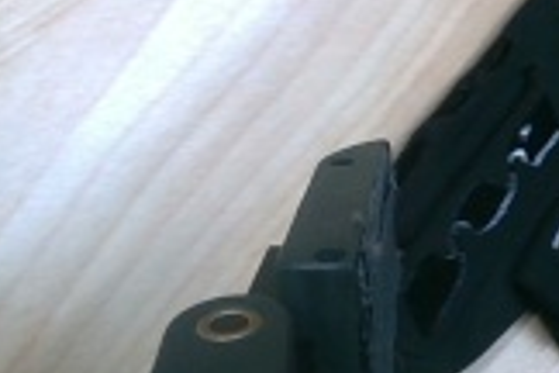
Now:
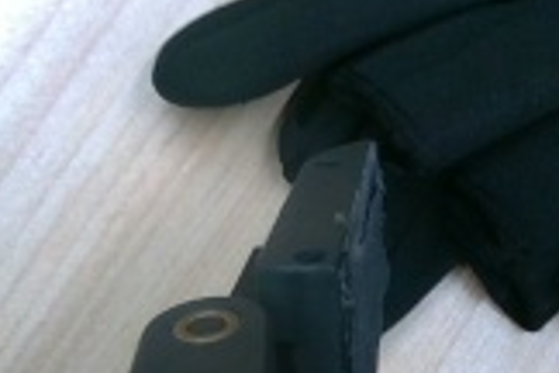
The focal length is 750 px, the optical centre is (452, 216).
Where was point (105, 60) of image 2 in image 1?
[267, 126]
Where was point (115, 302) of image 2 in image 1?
hidden
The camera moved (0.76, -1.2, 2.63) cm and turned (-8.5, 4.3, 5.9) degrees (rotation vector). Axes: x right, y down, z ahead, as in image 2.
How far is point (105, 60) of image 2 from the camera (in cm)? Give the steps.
Match in image 1: (267, 126)
Lens distortion: small
With the camera's turn undone = (267, 126) rotated by (8.5, -4.3, -5.9) degrees = (185, 31)
Parallax in x = 185 - 105 = 80 px
Pixels from centre = 185 - 452 = -267 px
Depth = (focal length · move right - pixels from centre · move ahead) / parallax = (750 · 0.76 - (-267) · 2.63) / 80 = (570 - (-702.21)) / 80 = 1272.21 / 80 = 15.9 cm
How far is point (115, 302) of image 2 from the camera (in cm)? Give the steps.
Match in image 1: hidden, so can't triangulate
Depth by eye ≈ 14.7 cm
